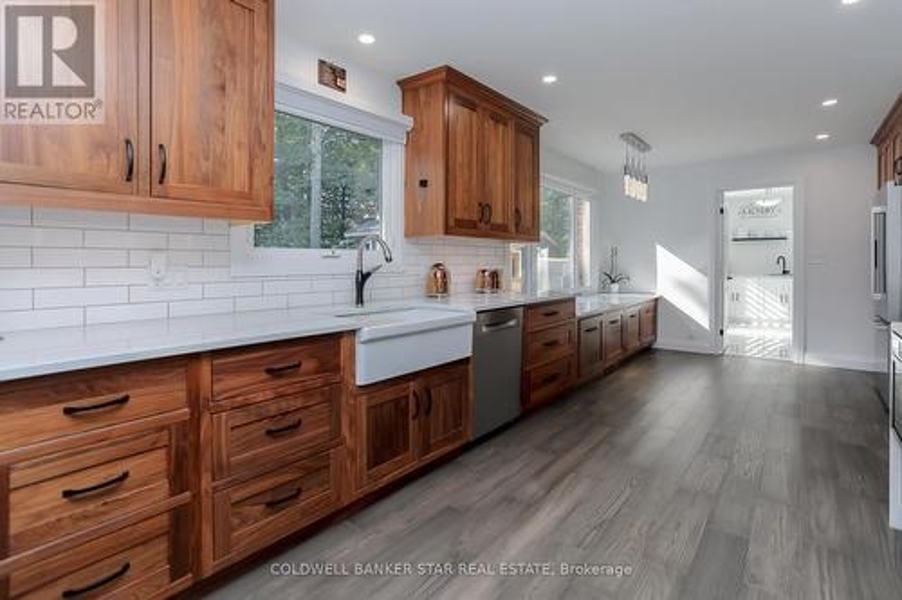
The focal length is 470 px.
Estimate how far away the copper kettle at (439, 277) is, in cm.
347.9
